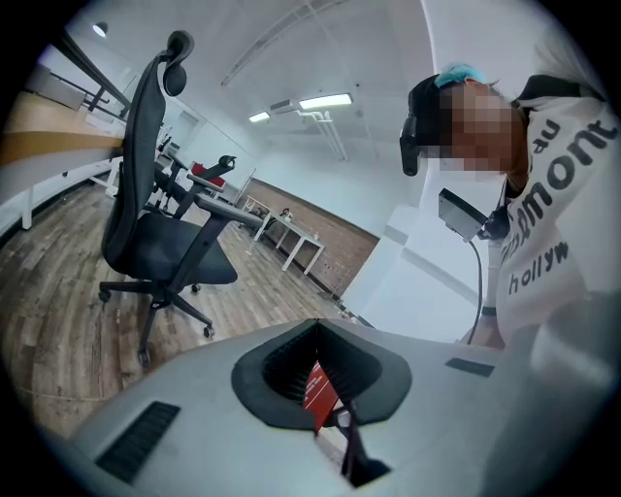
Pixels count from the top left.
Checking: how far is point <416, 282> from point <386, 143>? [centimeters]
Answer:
276.2cm
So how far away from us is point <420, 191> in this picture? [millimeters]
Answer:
1705mm
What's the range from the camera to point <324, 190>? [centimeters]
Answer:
334.5cm
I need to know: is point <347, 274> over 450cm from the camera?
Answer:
No
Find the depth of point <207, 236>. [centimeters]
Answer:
40.6cm
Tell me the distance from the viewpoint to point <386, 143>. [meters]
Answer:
2.469m
